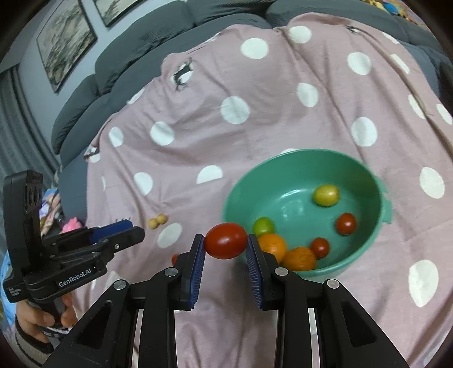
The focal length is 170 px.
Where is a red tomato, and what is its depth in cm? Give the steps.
Pixel: (226, 240)
Opposite edges: (204, 241), (247, 241)
Size in pixels = 247 - 204 = 43 px
Real size ~ 2.9 cm
Depth = focal length * real size / size in pixels = 170 * 2.9 / 43 = 11.5 cm
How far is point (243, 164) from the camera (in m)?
0.44
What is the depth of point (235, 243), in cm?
11.2
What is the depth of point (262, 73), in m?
0.34
